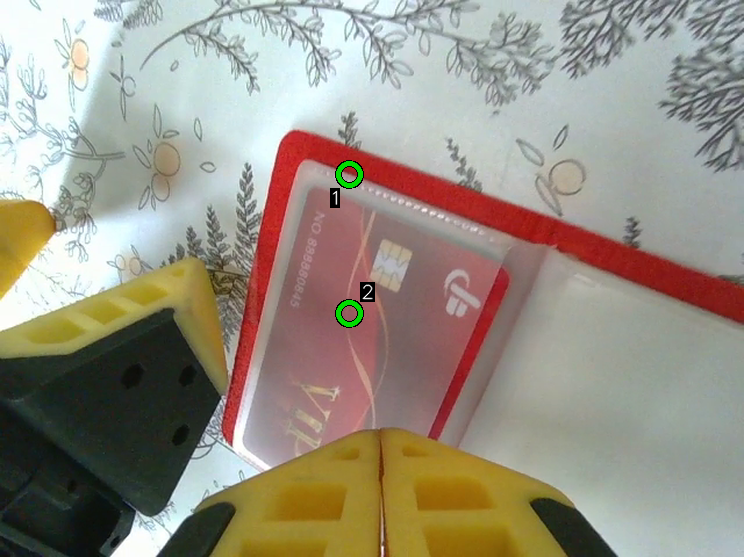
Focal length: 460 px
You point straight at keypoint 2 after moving 0.3 inches left and 0.4 inches up.
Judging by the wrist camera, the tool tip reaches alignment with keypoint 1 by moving up.
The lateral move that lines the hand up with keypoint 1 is 0.3 inches left.
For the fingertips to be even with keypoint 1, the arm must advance 2.0 inches.
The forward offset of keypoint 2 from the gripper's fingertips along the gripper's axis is 1.6 inches.
